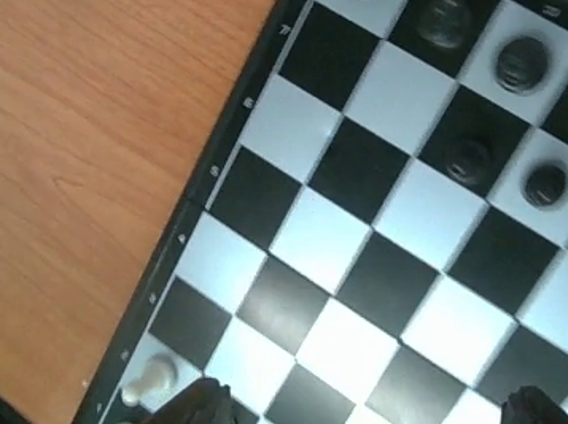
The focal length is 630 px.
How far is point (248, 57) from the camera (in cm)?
24.4
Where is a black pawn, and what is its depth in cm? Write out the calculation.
Position in the image: (546, 181)
Opposite edges: (524, 185), (567, 185)
Size in the image = 567 − 524 = 43 px
True size ≈ 1.4 cm
Distance = focal length × true size / size in the image = 630 × 1.4 / 43 = 20.5 cm
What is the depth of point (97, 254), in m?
0.295
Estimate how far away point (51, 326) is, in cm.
30.8
